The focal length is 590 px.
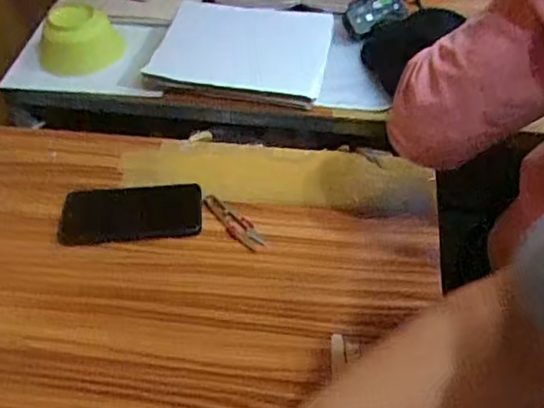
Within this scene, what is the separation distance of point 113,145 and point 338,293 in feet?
1.181

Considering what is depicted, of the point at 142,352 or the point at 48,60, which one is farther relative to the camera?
the point at 48,60

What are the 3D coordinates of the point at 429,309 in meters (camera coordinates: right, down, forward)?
(0.107, 0.072, 0.400)

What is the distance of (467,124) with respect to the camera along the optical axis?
0.490 metres

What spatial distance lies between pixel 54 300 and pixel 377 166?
41.5cm

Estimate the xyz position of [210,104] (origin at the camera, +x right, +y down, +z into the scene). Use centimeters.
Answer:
(-8.7, -14.3, 84.2)

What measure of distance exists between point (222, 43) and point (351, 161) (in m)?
0.406

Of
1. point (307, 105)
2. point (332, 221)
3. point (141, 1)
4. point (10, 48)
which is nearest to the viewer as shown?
point (332, 221)

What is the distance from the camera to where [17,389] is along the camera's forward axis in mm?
569

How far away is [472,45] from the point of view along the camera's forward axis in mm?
467

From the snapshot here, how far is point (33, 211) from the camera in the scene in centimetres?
71.8

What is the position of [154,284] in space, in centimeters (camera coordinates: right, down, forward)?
(-12.9, 8.8, 64.2)

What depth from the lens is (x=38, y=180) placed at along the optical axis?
74.8 centimetres

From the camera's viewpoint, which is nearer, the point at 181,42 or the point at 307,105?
the point at 307,105

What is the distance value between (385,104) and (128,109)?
1.233 feet

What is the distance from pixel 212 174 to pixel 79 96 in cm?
27.9

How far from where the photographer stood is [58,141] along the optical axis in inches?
31.06

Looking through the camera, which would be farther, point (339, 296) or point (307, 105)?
point (307, 105)

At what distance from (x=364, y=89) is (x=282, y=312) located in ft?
1.263

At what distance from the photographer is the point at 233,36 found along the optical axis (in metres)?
1.011

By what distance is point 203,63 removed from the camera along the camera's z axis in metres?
1.085

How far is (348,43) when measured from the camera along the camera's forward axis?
0.907m

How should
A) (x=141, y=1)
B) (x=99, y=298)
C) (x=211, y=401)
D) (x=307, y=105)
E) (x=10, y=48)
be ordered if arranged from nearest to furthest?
1. (x=211, y=401)
2. (x=99, y=298)
3. (x=307, y=105)
4. (x=141, y=1)
5. (x=10, y=48)
